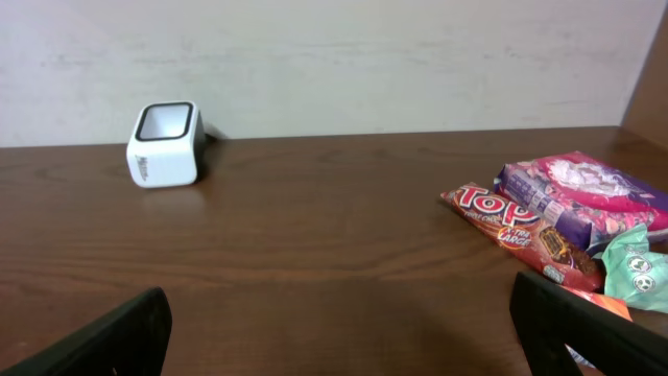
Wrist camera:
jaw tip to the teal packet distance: 302 millimeters
